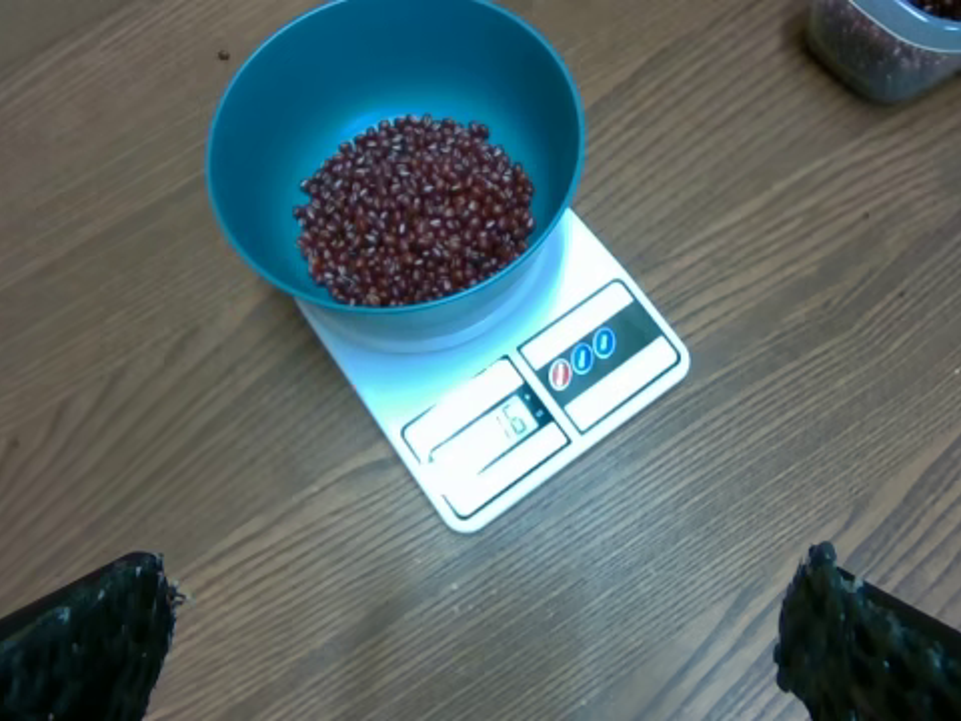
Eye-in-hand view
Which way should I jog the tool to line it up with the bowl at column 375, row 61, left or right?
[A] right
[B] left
B
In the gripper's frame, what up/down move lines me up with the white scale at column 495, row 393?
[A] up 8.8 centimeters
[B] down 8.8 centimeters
B
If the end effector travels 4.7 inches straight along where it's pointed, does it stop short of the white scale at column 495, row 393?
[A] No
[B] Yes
B
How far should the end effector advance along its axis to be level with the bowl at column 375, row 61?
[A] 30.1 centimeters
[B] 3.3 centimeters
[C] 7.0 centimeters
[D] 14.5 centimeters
A
